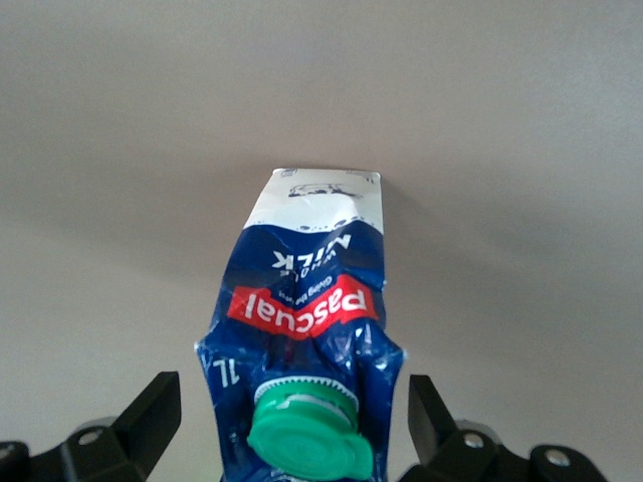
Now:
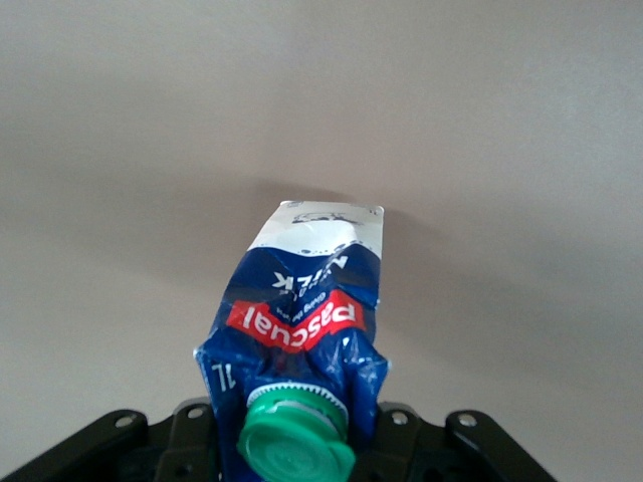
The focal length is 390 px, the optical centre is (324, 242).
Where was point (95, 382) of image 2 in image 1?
[90, 377]
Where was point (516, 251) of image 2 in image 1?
[579, 240]
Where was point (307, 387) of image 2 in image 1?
moved
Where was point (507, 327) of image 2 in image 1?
[558, 322]
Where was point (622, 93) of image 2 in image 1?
out of view
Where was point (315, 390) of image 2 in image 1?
moved
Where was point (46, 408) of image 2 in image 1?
[34, 404]
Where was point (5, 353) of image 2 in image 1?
out of view
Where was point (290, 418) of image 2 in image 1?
moved
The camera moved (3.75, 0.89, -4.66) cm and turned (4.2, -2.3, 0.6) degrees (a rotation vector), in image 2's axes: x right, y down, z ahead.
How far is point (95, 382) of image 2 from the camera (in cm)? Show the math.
Same point in image 1: (90, 377)
Lens distortion: small
With the camera's turn undone = (90, 377) rotated by (-4.2, 2.3, -0.6) degrees = (106, 409)
Shift in y = 409 - 382 = 27 px
Pixels from centre = 409 - 242 = 167 px
Depth = (focal length * move down - pixels from centre * move ahead) / shift = (390 * 0.89 - 167 * (-4.66)) / 27 = (347.1 - (-778.22)) / 27 = 1125.32 / 27 = 41.7 cm
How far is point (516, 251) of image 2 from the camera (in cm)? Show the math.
Same point in image 1: (579, 240)
Lens distortion: small
With the camera's turn undone = (579, 240) rotated by (-4.2, 2.3, -0.6) degrees = (603, 266)
Shift in x = 603 - 516 = 87 px
Pixels from centre = 603 - 324 = 279 px
Depth = (focal length * move right - pixels from centre * move ahead) / shift = (390 * 3.75 - 279 * (-4.66)) / 87 = (1462.5 - (-1300.14)) / 87 = 2762.64 / 87 = 31.8 cm
